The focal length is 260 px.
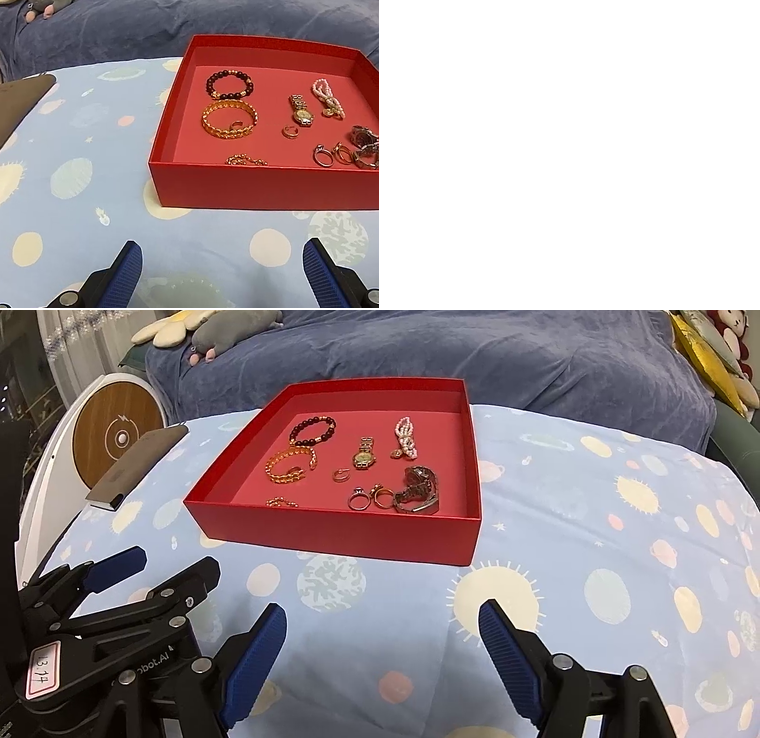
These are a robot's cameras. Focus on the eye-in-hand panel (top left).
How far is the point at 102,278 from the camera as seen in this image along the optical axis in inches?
3.35

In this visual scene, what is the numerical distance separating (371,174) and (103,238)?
0.655 feet

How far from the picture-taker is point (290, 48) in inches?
12.69

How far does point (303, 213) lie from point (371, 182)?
0.059m

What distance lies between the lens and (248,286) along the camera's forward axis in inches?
5.98

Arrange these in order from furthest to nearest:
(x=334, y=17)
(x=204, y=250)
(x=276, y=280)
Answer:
(x=334, y=17)
(x=204, y=250)
(x=276, y=280)

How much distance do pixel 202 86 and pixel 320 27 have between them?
584 mm

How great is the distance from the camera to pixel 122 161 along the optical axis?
244 mm

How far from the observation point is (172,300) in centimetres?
15.0

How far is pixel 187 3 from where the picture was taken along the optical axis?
0.730 meters

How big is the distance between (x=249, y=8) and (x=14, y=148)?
2.318 feet

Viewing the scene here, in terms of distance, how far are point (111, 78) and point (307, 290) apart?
14.03 inches

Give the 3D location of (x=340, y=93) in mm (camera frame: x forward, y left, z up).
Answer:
(301, -194, 85)

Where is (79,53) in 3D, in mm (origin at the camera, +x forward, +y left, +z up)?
(825, 394, 353)

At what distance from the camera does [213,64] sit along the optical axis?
1.172 feet

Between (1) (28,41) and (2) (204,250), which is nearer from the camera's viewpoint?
(2) (204,250)

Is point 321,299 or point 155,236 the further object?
point 155,236

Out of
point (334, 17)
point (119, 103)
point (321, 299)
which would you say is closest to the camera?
point (321, 299)

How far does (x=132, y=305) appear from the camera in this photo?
14.9cm

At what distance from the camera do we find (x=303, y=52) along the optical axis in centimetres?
32.3

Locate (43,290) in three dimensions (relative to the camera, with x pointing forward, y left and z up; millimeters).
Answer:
(158, 115, -97)

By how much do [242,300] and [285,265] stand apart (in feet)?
0.127

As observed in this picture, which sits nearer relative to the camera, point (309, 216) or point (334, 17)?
point (309, 216)
